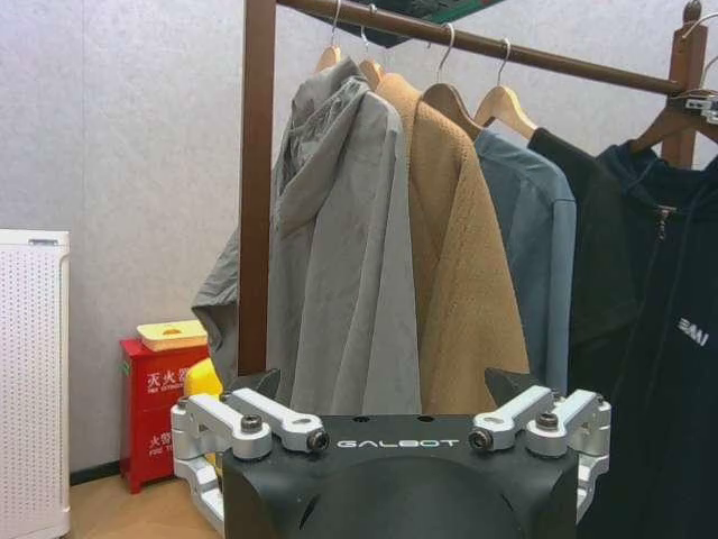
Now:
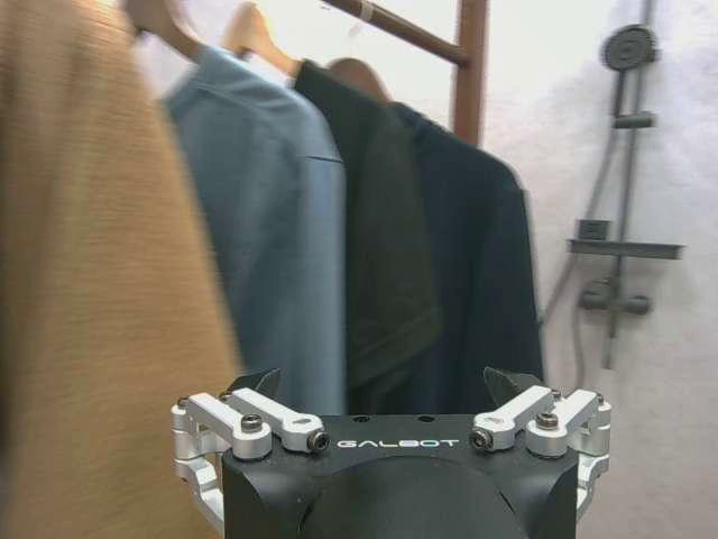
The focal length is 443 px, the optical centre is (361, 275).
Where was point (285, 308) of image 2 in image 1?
[539, 296]
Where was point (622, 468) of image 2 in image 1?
out of view
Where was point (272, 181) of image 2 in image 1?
[531, 213]
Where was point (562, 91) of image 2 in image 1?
out of view
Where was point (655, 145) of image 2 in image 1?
out of view
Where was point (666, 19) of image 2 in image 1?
out of view
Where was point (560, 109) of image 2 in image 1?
out of view
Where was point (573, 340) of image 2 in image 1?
out of view
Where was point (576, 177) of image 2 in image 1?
out of view
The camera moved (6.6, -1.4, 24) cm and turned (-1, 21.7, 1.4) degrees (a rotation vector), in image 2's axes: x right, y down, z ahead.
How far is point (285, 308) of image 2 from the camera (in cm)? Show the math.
Match in image 1: (539, 296)
Lens distortion: small
Corrected for the turn = (539, 296) rotated by (1, -21.7, -1.4) degrees = (363, 285)
Disparity in x = 363 - 285 = 78 px
Pixels from centre = 363 - 361 = 2 px
Depth = (focal length × move right - pixels from centre × move ahead) / disparity = (443 × 6.6 - 2 × 24) / 78 = (2923.8 - 48) / 78 = 2875.8 / 78 = 36.9 cm
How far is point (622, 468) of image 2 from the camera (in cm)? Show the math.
Match in image 1: out of view, so can't triangulate
Depth by eye ≈ 138.3 cm
